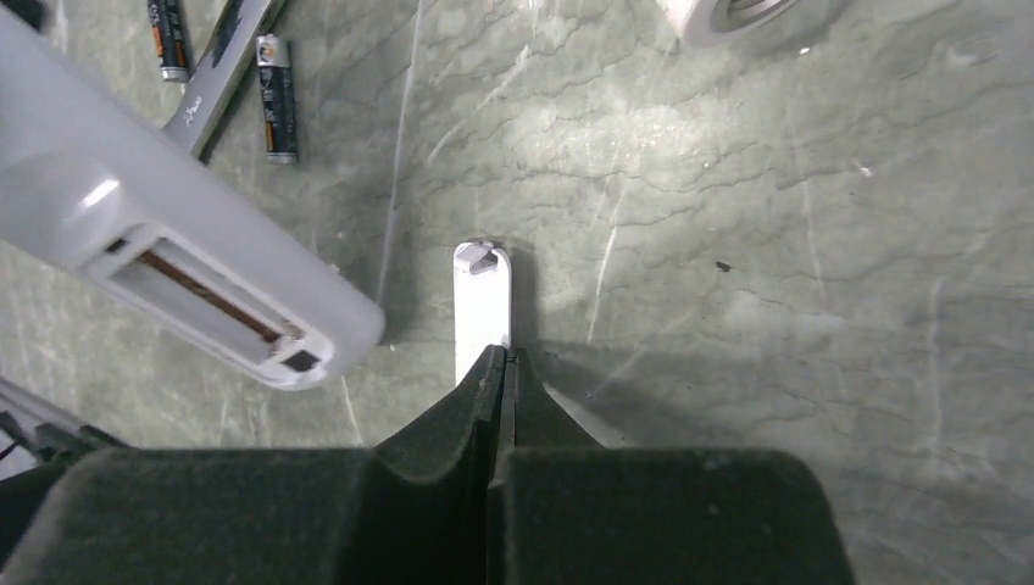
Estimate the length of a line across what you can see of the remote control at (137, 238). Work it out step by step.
Physical span: about 4.0 cm
Endpoints: (99, 287), (198, 162)
Span in pixels = sqrt((198 - 99)^2 + (287 - 162)^2) = 159 px
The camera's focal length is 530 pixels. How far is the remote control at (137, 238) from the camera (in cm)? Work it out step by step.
Depth = focal length * physical span / span in pixels = 530 * 4.0 / 159 = 13.3 cm
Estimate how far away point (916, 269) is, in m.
0.098
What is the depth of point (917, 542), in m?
0.107
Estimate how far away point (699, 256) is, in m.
0.120
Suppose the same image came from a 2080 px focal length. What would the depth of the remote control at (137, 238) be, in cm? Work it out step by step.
Depth = focal length * physical span / span in pixels = 2080 * 4.0 / 159 = 52.3 cm
